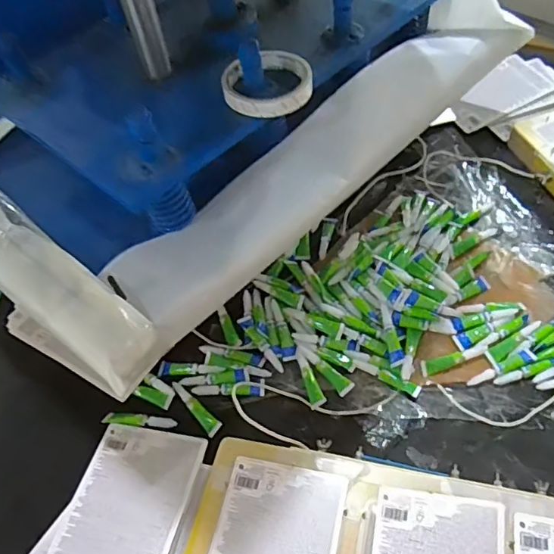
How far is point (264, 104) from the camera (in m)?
0.519
